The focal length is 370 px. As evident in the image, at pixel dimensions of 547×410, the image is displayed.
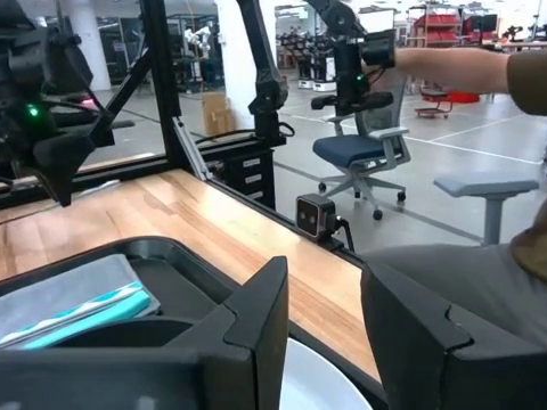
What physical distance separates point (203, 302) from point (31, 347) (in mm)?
150

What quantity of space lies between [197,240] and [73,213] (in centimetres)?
27.5

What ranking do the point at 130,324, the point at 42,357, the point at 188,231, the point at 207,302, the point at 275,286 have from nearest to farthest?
the point at 42,357, the point at 275,286, the point at 130,324, the point at 207,302, the point at 188,231

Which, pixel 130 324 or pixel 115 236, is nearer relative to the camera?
pixel 130 324

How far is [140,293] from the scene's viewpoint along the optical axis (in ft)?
1.17

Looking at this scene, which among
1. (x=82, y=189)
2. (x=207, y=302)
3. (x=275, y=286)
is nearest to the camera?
(x=275, y=286)

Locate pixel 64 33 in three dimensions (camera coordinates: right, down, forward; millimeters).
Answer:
(-246, -202, 446)

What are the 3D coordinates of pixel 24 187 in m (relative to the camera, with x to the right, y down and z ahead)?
(-0.477, -0.034, 0.728)

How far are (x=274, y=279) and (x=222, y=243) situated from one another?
0.43 m

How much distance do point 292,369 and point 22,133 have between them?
0.43m

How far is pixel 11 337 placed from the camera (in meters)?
0.32

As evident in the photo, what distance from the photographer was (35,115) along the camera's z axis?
0.47m

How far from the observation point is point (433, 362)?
61 millimetres

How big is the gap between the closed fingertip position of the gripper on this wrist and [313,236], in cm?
37.8

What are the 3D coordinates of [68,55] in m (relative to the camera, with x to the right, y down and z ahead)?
(-0.243, -0.179, 0.451)

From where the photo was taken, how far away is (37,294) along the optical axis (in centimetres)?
39.1

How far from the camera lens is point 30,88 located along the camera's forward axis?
0.46 meters

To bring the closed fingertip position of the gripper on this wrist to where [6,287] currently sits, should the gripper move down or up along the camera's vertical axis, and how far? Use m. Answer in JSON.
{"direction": "down", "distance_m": 0.069}

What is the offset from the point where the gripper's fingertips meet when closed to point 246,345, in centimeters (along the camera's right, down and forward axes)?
(-2.0, 0.2, -5.0)

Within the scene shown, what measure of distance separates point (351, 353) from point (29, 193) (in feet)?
2.27

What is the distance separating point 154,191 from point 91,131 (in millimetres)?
187

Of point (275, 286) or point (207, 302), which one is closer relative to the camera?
point (275, 286)

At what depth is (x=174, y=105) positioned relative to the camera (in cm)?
82.3

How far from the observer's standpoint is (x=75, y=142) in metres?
0.52

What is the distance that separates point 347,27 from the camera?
659mm

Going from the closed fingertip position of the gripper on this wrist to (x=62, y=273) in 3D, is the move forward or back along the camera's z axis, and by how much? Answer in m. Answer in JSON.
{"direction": "forward", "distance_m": 0.309}
